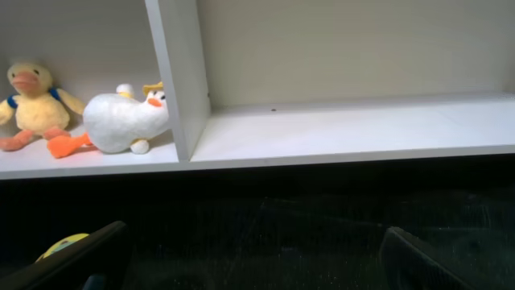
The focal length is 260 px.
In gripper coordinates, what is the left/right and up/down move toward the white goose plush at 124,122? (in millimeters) 163 millimeters to the left and 49 millimeters down.
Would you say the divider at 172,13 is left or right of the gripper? Left.
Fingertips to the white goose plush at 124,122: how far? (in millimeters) 276 millimeters.
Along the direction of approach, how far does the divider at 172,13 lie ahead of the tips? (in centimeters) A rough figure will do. 25 centimeters.
